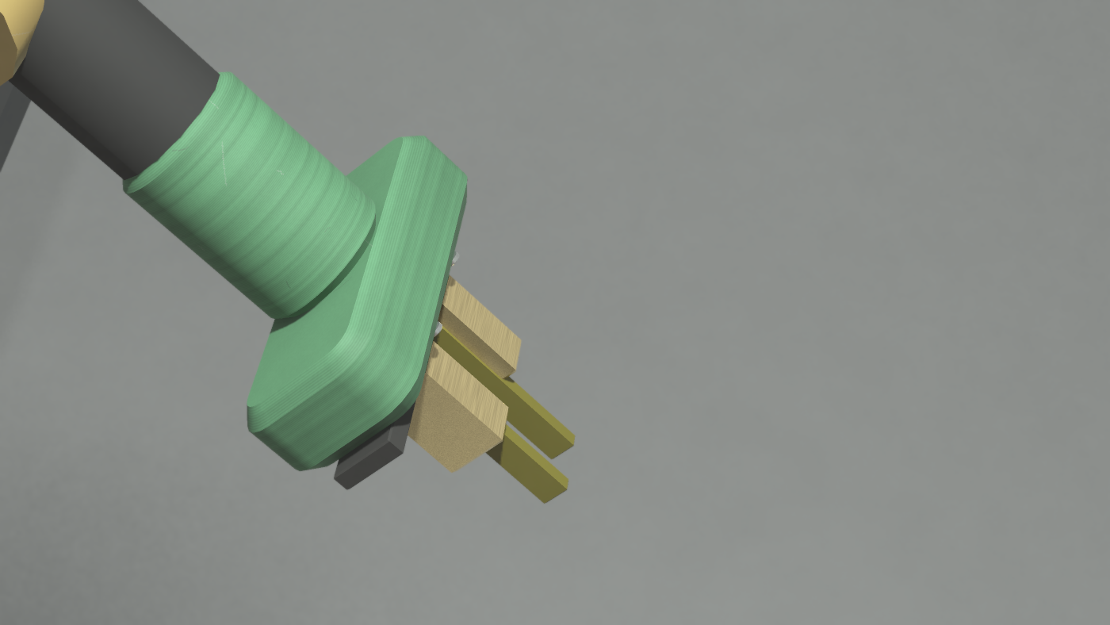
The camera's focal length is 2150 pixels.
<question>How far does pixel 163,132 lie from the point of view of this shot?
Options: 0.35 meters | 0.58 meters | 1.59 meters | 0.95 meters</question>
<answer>0.58 meters</answer>
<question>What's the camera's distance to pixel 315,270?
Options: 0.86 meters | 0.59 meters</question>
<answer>0.59 meters</answer>
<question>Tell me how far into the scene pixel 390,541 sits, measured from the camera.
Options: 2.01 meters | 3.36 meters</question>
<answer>2.01 meters</answer>
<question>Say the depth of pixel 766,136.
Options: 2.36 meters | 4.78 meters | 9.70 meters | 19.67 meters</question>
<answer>2.36 meters</answer>
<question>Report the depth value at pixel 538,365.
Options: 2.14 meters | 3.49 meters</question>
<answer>2.14 meters</answer>
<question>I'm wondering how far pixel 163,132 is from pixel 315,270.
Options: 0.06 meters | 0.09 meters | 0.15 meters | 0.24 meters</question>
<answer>0.06 meters</answer>
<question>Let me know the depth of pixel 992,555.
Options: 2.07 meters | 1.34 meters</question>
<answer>2.07 meters</answer>
